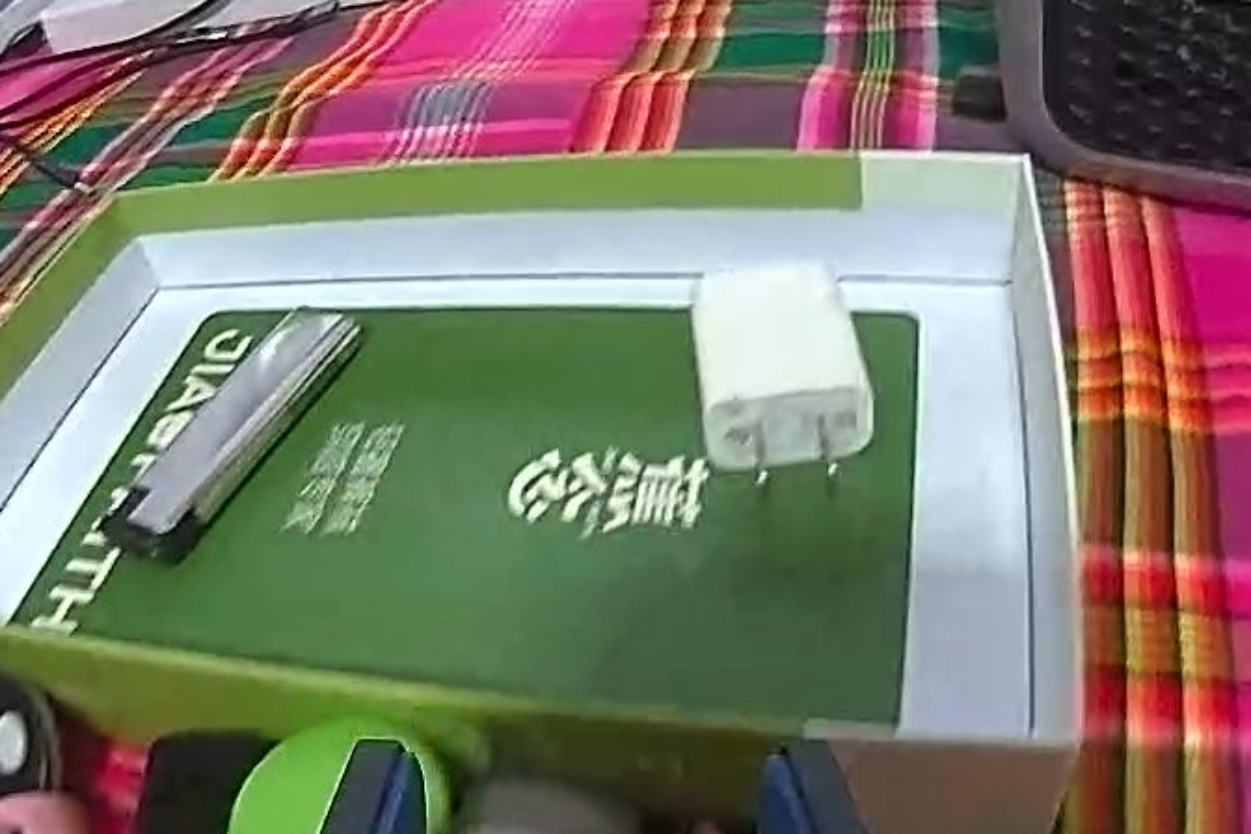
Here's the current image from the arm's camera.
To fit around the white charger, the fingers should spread 0.032 m.
